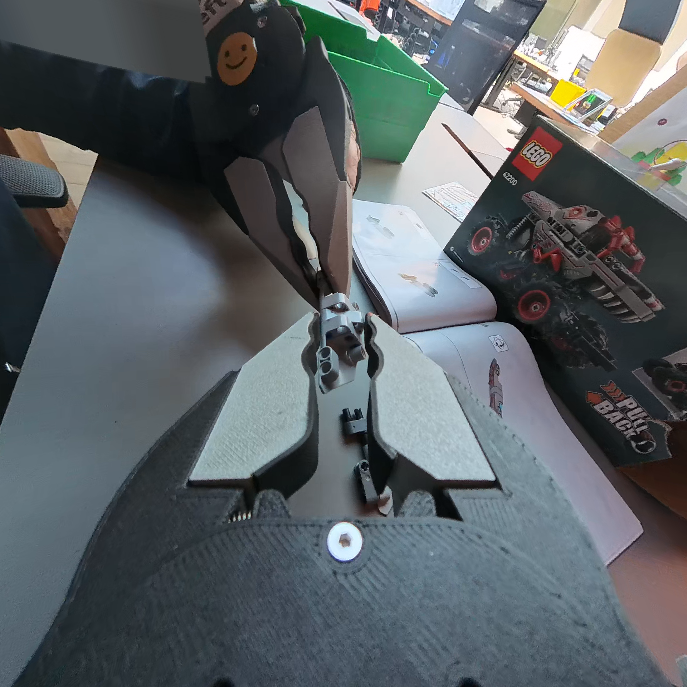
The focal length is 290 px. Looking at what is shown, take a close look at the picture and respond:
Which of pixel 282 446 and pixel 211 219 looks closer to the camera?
pixel 282 446

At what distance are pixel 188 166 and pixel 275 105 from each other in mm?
145

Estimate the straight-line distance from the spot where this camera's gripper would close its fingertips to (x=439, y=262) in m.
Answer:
0.213

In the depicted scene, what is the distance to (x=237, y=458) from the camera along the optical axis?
6.8 cm

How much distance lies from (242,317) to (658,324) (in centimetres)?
29.0

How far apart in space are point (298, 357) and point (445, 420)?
0.052 meters

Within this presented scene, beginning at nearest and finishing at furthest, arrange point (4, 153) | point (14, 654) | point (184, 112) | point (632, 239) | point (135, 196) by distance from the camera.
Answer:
point (14, 654), point (632, 239), point (184, 112), point (135, 196), point (4, 153)

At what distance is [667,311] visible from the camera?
0.629 feet

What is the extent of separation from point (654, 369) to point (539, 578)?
0.245 metres

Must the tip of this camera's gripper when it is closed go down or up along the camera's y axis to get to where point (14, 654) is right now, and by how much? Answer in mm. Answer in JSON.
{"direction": "down", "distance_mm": 125}

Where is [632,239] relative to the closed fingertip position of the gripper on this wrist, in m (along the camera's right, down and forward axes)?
(0.201, -0.058, 0.048)

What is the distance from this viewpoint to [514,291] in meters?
0.278

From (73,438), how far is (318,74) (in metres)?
0.219

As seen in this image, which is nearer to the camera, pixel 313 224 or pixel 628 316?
pixel 313 224

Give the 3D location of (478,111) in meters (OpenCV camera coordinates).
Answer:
(2.042, -3.512, 4.356)

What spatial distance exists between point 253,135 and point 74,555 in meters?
0.218

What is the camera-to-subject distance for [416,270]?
294 mm

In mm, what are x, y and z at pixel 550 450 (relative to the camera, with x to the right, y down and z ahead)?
(161, 83, 224)

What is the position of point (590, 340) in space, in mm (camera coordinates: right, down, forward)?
(199, -3, 232)

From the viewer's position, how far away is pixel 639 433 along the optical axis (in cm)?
21.2

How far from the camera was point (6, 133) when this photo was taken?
675 millimetres

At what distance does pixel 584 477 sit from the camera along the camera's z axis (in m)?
0.220

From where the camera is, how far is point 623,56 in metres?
1.415

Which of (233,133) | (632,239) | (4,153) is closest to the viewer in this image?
(233,133)

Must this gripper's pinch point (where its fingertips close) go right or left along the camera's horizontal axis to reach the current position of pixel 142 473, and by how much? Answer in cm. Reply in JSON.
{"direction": "left", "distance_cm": 4.4}

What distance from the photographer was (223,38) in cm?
15.5

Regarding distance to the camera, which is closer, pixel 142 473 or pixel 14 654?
pixel 142 473
